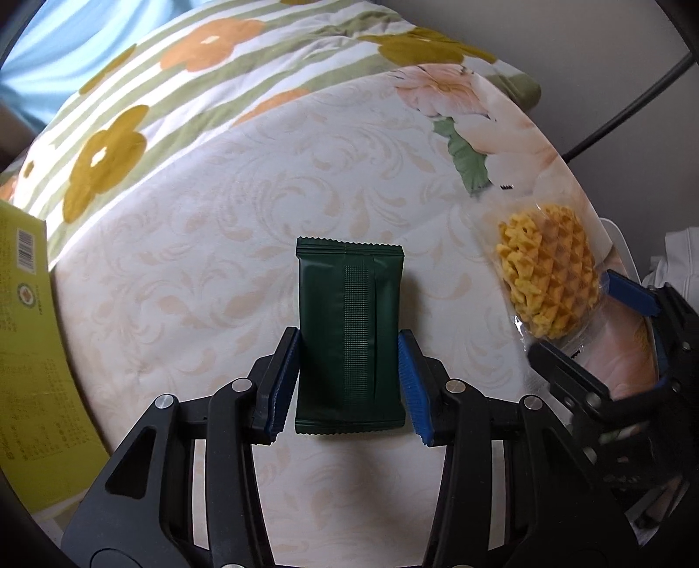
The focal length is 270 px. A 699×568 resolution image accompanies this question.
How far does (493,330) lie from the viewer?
0.136 metres

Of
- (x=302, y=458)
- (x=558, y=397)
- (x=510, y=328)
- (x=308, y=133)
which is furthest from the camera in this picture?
(x=308, y=133)

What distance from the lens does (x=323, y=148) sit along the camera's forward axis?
15.9cm

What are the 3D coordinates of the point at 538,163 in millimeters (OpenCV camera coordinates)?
(145, -80, 157)

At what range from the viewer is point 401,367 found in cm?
10.4

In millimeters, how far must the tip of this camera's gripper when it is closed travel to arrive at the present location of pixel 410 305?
36

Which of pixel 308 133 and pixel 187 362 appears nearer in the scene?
pixel 187 362

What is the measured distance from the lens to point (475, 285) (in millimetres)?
141

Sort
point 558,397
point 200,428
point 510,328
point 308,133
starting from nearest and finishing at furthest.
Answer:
point 200,428 → point 558,397 → point 510,328 → point 308,133

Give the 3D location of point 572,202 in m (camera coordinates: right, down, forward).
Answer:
(0.161, -0.047, 0.140)

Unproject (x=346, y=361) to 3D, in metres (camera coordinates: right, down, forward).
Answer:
(-0.001, 0.040, 0.111)

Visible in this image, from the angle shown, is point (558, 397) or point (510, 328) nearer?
point (558, 397)

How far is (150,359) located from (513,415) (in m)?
0.180

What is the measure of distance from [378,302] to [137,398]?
0.162m

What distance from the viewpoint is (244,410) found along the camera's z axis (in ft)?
0.220

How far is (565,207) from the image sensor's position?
139 millimetres

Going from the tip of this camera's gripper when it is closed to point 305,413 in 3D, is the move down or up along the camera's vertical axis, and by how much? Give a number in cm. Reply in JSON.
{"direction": "down", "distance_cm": 3.0}

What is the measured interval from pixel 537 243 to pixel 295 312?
0.140m

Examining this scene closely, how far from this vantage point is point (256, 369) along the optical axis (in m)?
0.088

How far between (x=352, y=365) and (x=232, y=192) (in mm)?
121

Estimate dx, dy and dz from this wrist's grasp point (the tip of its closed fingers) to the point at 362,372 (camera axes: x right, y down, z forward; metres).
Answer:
(0.006, 0.011, -0.020)

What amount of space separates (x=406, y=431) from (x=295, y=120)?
206mm

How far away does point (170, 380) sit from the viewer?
0.394ft

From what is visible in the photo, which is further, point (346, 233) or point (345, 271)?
point (346, 233)

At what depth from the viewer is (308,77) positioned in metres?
0.354

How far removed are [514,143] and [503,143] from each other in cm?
1.1

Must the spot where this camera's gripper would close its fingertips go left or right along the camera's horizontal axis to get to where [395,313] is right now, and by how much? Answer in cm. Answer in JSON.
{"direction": "right", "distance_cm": 2.0}
